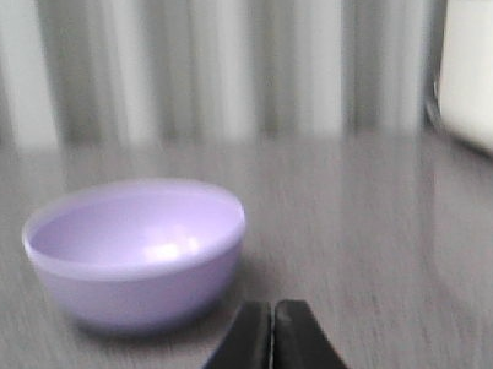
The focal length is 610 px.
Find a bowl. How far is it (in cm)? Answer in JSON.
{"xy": [134, 256], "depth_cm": 42.6}
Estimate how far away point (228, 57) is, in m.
0.764
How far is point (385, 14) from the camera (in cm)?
80.0
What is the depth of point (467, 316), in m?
0.375
